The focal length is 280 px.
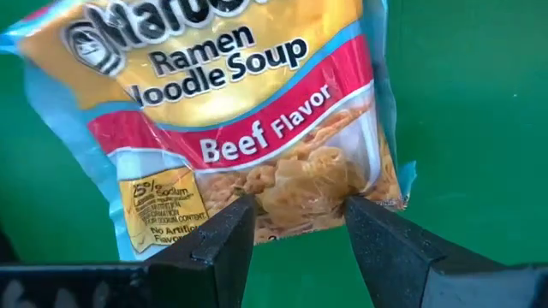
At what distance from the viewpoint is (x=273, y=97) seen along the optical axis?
0.090 m

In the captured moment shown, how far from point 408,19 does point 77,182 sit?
189 millimetres

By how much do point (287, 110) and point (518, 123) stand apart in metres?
0.099

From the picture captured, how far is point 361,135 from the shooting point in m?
0.091

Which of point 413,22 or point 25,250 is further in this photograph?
point 25,250

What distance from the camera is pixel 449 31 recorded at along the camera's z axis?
107 millimetres

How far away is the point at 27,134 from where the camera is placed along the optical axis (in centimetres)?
15.5

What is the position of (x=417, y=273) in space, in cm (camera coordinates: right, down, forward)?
(3.2, 2.6, 6.2)

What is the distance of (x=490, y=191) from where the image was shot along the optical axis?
0.124 metres

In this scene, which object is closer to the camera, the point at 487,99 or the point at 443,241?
the point at 443,241

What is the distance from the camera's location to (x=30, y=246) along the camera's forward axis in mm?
183

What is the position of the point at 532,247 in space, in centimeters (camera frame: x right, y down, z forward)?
(12.0, 4.3, 12.9)

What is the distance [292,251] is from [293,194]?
0.222ft

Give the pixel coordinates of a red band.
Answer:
(232, 129)

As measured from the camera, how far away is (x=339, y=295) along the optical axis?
6.13 inches

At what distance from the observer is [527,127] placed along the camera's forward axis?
11.3cm

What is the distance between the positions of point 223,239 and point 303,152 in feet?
0.132

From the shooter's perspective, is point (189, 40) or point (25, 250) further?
point (25, 250)
